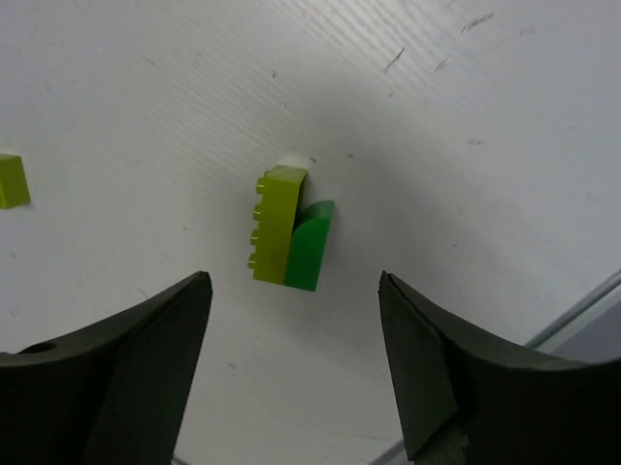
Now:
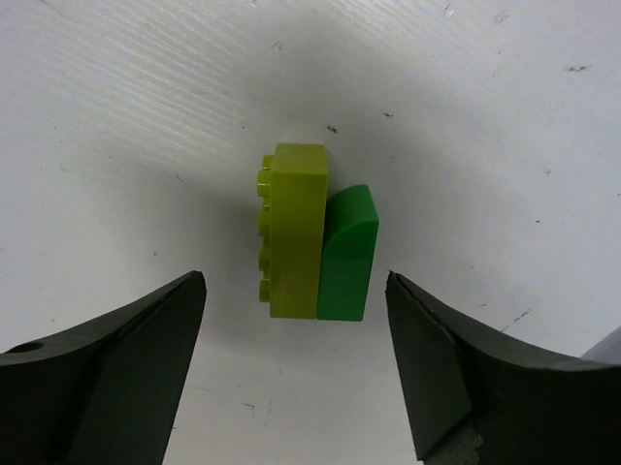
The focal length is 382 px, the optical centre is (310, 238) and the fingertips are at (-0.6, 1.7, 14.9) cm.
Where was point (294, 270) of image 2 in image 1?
[272, 247]
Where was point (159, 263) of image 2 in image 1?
[186, 235]
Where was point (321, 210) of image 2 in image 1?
[293, 210]
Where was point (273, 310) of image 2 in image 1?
[255, 274]
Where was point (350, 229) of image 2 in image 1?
[311, 222]
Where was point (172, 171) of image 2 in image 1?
[206, 173]
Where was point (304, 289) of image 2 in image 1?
[277, 262]
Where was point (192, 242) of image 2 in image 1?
[210, 223]
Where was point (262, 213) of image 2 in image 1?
[257, 206]
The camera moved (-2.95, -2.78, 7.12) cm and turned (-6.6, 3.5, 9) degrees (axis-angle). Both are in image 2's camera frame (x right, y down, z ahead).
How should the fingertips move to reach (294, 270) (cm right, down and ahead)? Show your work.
Same point in image 1: (272, 247)
Lens distortion: small
With the camera's turn undone = (272, 247) rotated by (6.6, -3.5, -9) degrees = (247, 211)
Parallax in y = 211 - 270 = -59 px
Pixels from centre = 211 - 238 = -27 px
Depth = (focal length · move down - pixels from centre · move ahead) / parallax = (382 · (-2.78) - (-27) · 7.12) / (-59) = (-1061.96 - (-192.24)) / (-59) = -869.72 / (-59) = 14.7 cm
Right of the camera = (x - centre x) · depth / focal length = (294 - 310) · 14.7 / 382 = -0.6 cm
Down from the camera = (y - centre y) · depth / focal length = (270 - 238) · 14.7 / 382 = 1.2 cm
Offset = (right, down, depth) - fingertips = (-0.6, 1.2, 14.7) - (-0.6, 1.7, 14.9) = (0.0, -0.5, -0.2) cm
Between the fingers? yes
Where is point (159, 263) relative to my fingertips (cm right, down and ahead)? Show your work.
Same point in image 1: (186, 235)
Lens distortion: small
With the camera's turn undone = (186, 235) rotated by (6.6, -3.5, -9) degrees = (157, 212)
Parallax in y = 212 - 263 = -51 px
Pixels from centre = 212 - 238 = -26 px
Depth = (focal length · move down - pixels from centre · move ahead) / parallax = (382 · (-2.78) - (-26) · 7.12) / (-51) = (-1061.96 - (-185.12)) / (-51) = -876.84 / (-51) = 17.2 cm
Right of the camera = (x - centre x) · depth / focal length = (159 - 310) · 17.2 / 382 = -6.8 cm
Down from the camera = (y - centre y) · depth / focal length = (263 - 238) · 17.2 / 382 = 1.1 cm
Offset = (right, down, depth) - fingertips = (-6.8, 1.1, 17.2) - (-0.6, 1.7, 14.9) = (-6.2, -0.6, 2.3) cm
Between the fingers? no
